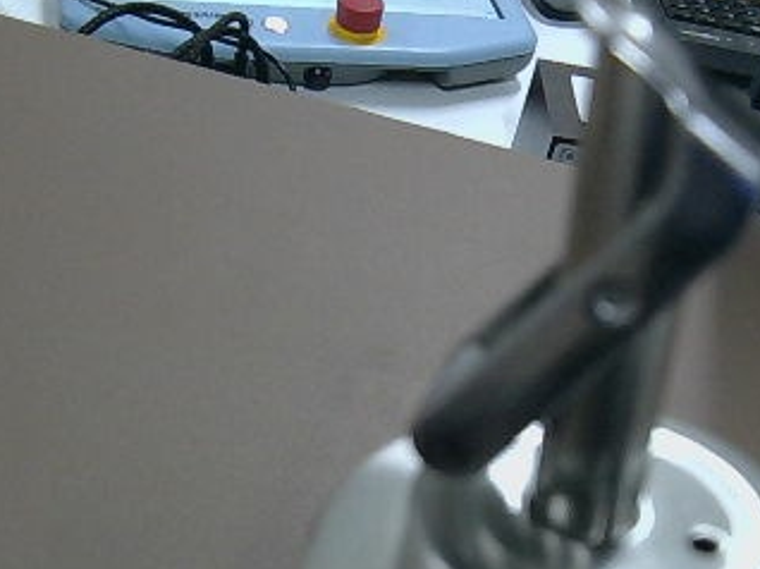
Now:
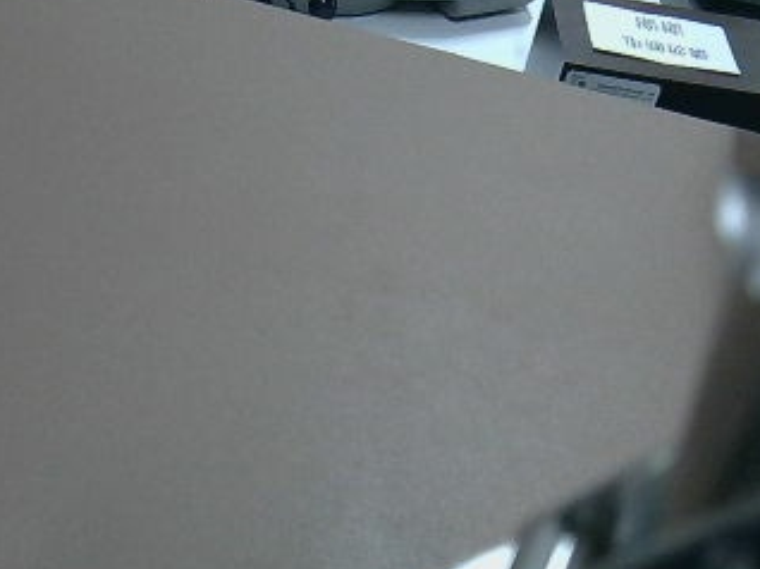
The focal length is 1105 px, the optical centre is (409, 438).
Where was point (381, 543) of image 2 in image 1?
out of view
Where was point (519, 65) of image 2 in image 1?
[507, 140]
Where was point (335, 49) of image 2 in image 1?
[330, 126]
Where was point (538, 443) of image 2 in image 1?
hidden
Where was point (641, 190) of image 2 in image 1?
hidden
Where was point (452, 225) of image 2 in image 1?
[444, 302]
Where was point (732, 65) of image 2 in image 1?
hidden
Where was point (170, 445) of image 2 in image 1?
[171, 523]
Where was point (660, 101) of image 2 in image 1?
hidden
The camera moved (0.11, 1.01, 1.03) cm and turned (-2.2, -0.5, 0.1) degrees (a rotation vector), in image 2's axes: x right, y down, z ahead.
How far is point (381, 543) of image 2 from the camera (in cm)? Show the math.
Match in image 1: out of view, so can't triangulate
Depth by eye ≈ 29.8 cm
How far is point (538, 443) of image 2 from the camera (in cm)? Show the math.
Match in image 1: hidden, so can't triangulate
Depth by eye ≈ 33.2 cm
